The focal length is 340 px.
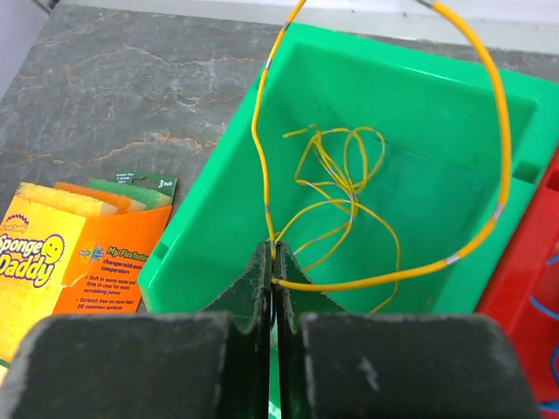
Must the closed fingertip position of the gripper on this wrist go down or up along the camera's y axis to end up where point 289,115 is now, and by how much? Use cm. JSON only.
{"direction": "up", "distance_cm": 6.7}

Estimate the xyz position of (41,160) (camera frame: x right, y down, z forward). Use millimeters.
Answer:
(-228, -48, 325)

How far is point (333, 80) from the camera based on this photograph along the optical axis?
16.9cm

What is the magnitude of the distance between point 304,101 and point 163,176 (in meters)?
0.14

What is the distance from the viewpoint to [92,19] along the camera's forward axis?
1.199ft

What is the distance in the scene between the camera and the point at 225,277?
19.1 centimetres

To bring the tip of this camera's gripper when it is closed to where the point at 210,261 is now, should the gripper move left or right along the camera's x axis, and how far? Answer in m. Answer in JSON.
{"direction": "left", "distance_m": 0.032}

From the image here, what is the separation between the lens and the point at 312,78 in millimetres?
172

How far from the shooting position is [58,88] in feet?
1.15

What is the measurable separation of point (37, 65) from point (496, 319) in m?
0.47

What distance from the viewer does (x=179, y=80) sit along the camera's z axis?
0.959 feet

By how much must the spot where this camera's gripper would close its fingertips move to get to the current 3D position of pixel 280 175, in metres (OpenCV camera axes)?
(0.004, -0.038, 0.045)

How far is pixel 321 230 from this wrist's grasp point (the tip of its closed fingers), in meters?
0.07

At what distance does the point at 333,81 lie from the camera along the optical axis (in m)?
0.17

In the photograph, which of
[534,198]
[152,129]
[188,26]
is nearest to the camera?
[534,198]

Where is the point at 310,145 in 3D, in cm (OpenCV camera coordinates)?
(2.0, -3.9, 20.6)

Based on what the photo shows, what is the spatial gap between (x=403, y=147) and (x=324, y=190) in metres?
0.05

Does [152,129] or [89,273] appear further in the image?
[152,129]

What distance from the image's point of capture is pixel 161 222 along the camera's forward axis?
24.4 cm

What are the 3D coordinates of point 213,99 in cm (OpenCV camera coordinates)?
(-5.2, -8.9, 27.3)

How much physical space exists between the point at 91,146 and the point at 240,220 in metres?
0.20

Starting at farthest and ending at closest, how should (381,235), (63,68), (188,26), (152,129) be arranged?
(63,68) > (188,26) > (152,129) > (381,235)

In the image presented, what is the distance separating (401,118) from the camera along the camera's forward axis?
0.17 metres

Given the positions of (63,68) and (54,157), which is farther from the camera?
(63,68)

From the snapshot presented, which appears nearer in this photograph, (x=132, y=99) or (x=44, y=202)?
(x=44, y=202)

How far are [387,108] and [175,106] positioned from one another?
18.5 centimetres

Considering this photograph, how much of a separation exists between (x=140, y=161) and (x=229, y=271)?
0.14 m
